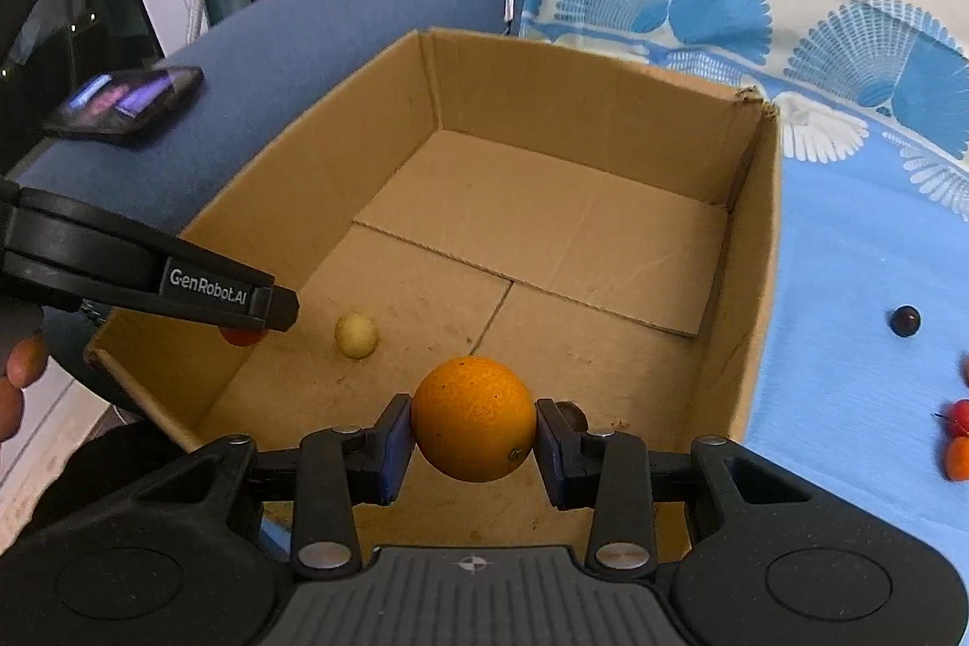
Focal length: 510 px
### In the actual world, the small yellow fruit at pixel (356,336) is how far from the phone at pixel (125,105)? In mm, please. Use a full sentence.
The Euclidean distance from the small yellow fruit at pixel (356,336) to the phone at pixel (125,105) measures 233 millimetres.

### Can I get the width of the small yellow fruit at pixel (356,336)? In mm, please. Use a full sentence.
The small yellow fruit at pixel (356,336) is approximately 28 millimetres in width.

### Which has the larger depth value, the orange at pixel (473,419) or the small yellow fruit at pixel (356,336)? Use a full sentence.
Ranking the orange at pixel (473,419) and the small yellow fruit at pixel (356,336) by depth, the farther comes out as the small yellow fruit.

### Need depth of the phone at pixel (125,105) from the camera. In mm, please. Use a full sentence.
The phone at pixel (125,105) sits 273 millimetres from the camera.

